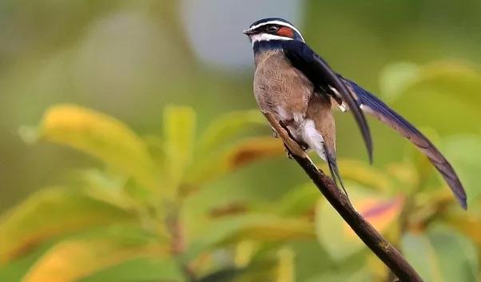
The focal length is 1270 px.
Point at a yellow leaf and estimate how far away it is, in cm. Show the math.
Position in the image: (100, 141)
Edge pixels: (46, 112), (157, 172)
Size in the image = √((157 − 46)² + (172 − 112)²) = 126 px
True size ≈ 9.1 cm
Depth = focal length × true size ÷ size in the image = 1270 × 9.1 ÷ 126 = 91.7 cm
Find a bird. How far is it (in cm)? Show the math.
Position in the image: (319, 97)
Edge pixels: (244, 32), (466, 198)
Size in the image = √((466 − 244)² + (198 − 32)²) = 277 px
True size ≈ 16.2 cm
Depth = focal length × true size ÷ size in the image = 1270 × 16.2 ÷ 277 = 74.3 cm
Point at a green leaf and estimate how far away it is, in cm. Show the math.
Position in the image: (248, 231)
Edge pixels: (192, 236), (312, 224)
Size in the image = √((312 − 192)² + (236 − 224)²) = 121 px
True size ≈ 8.1 cm
Depth = focal length × true size ÷ size in the image = 1270 × 8.1 ÷ 121 = 85.0 cm
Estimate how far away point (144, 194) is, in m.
0.932
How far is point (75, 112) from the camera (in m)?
0.907
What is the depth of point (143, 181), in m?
0.933
